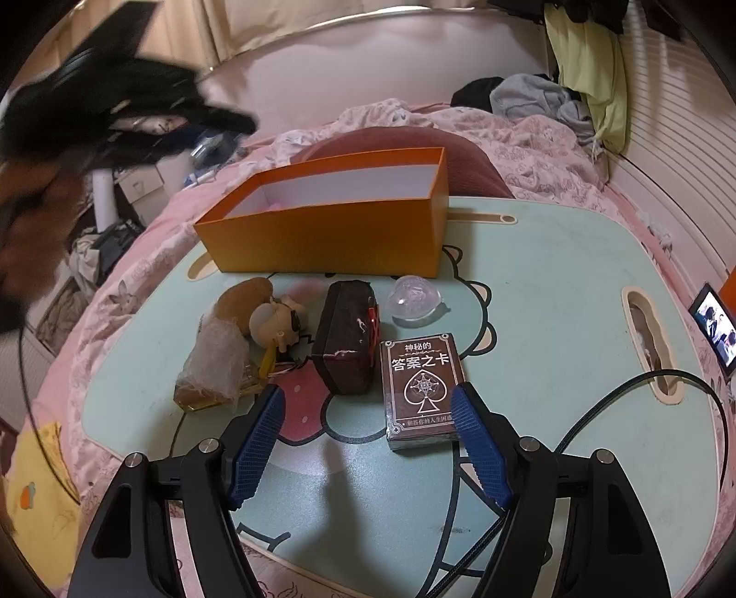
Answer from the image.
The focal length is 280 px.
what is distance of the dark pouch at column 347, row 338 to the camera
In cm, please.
13.6
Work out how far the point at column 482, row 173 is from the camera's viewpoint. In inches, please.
11.4
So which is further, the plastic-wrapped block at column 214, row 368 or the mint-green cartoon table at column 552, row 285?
mint-green cartoon table
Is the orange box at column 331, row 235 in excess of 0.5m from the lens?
nope
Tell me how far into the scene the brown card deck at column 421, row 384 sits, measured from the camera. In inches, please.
5.1
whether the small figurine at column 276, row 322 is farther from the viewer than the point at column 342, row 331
yep
